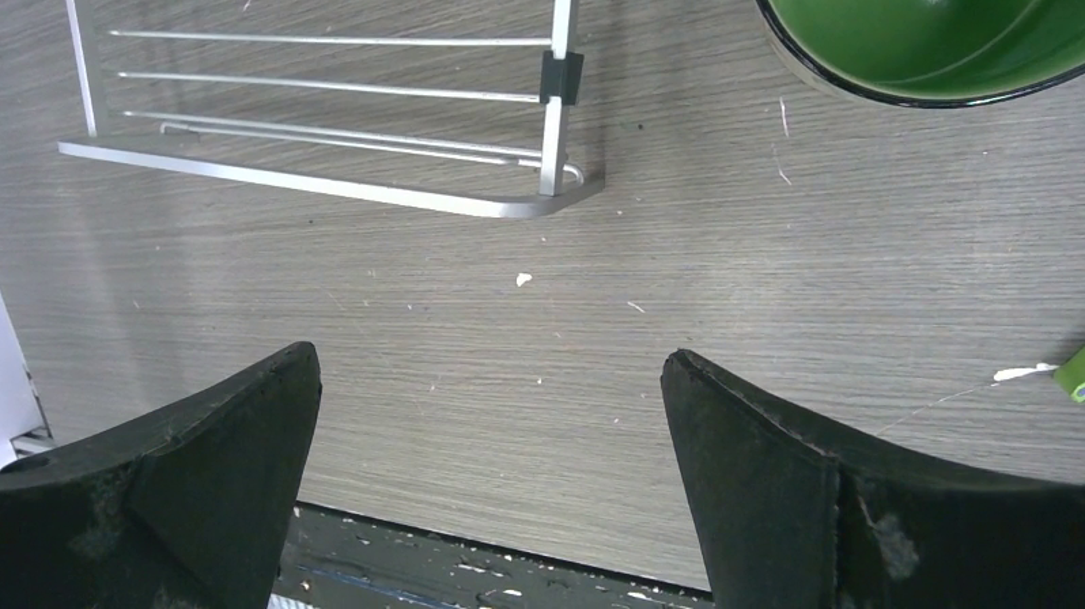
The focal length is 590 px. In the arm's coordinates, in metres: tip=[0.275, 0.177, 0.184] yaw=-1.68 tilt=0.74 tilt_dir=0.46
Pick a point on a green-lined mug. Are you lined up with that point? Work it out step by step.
Green-lined mug: pixel (930, 31)
Going straight down, the gripper lands at: (644, 242)
Offset right in the picture ≈ 0.106 m
Offset up in the picture ≈ 0.093 m
Picture right, in the arm's axes = (cos(yaw), sin(yaw)) = (cos(-1.68), sin(-1.68)) = (-0.109, -0.994)
Picture up, in the arm's axes = (-sin(yaw), cos(yaw)) = (0.994, -0.109)
Move = offset right · picture right + offset up · picture up = 0.106 · (-0.109, -0.994) + 0.093 · (0.994, -0.109) = (0.081, -0.116) m
New position = tip + move = (0.275, 0.177) + (0.081, -0.116) = (0.356, 0.061) m
Length of the move = √(0.081² + (-0.116)²) = 0.141 m
Lined up (within 0.02 m)? 0.141 ≥ 0.02, so no
